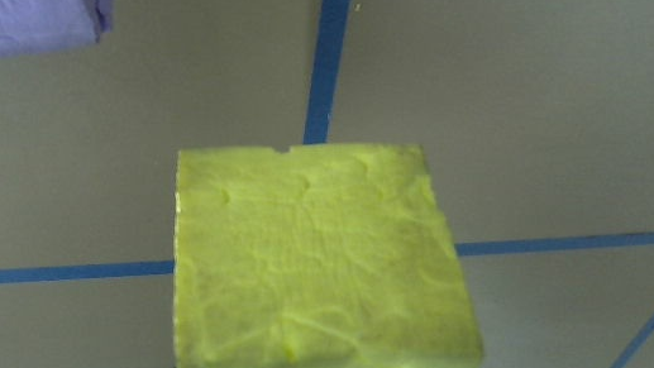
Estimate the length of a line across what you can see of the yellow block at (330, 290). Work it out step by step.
Physical span ≈ 5.6 cm
Edge pixels: (175, 290), (467, 290)
Apparent span = 467 − 175 = 292 px
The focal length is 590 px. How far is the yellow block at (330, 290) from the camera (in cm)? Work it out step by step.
Depth = focal length × physical span ÷ apparent span = 590 × 5.6 ÷ 292 = 11.3 cm
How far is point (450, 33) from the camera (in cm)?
21.8
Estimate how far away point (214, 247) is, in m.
0.117
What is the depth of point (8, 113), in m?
0.218
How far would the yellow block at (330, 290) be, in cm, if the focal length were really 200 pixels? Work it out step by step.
Depth = focal length × physical span ÷ apparent span = 200 × 5.6 ÷ 292 = 3.8 cm
